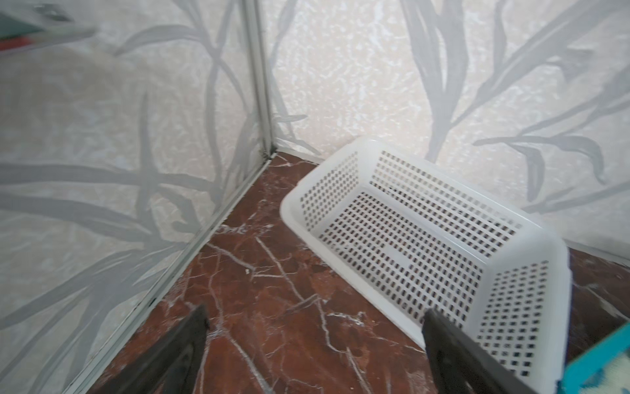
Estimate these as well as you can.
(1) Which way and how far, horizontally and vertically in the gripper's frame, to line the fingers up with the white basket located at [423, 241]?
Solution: Right by 21.5 cm / down by 17.6 cm
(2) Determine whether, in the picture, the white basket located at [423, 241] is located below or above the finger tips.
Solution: Above
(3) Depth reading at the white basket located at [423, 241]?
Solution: 42.5 cm
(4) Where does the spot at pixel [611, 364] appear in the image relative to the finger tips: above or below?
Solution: Below
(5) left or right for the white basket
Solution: Right
